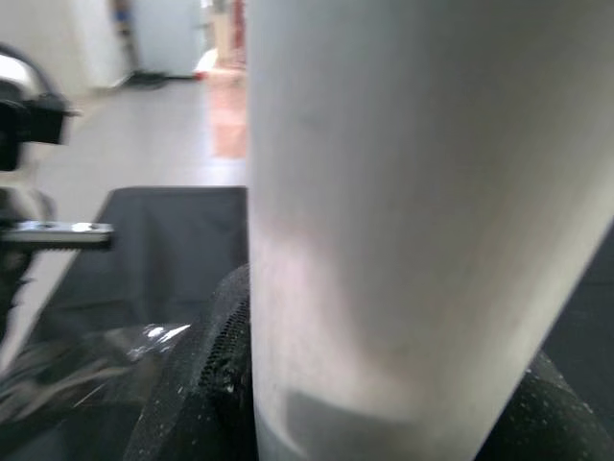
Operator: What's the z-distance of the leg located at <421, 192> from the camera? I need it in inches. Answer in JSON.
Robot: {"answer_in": 1.8}
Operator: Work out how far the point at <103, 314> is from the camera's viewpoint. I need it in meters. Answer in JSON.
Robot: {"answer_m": 0.284}
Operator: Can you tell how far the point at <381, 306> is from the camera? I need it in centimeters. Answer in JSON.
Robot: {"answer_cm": 5.2}
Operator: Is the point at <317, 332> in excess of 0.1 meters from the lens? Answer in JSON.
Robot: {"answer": false}
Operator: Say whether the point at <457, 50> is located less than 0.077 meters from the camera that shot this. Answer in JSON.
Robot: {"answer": true}
